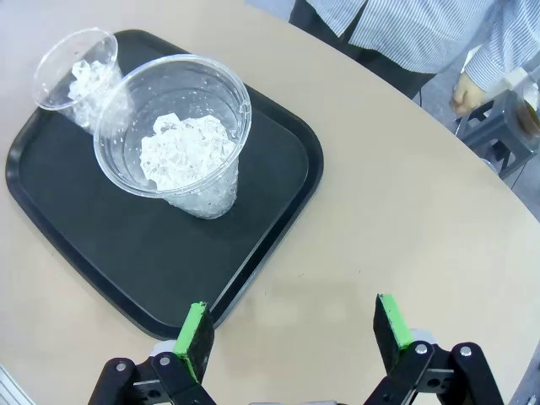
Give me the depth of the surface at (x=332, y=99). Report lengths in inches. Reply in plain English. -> The camera's distance to the surface at (x=332, y=99) comes out to 12.8 inches.
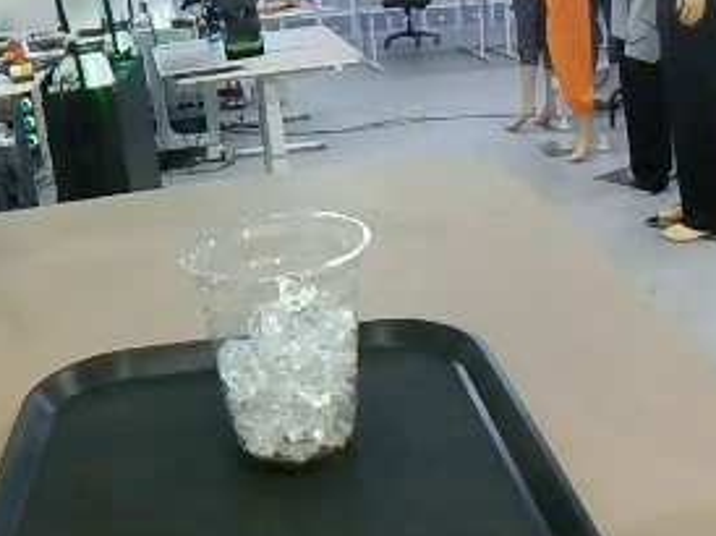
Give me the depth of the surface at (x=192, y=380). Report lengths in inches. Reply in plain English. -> The camera's distance to the surface at (x=192, y=380) comes out to 21.0 inches.
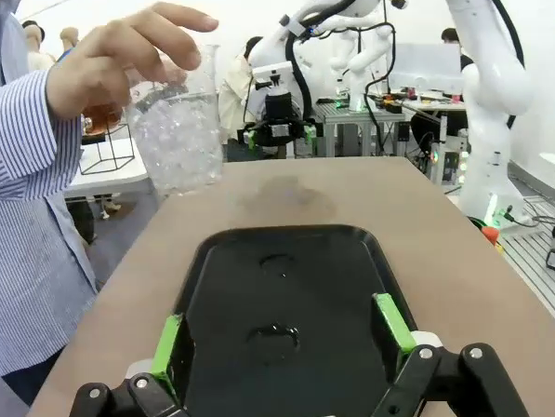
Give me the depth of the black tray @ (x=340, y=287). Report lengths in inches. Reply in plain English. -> The camera's distance to the black tray @ (x=340, y=287) comes out to 16.3 inches.
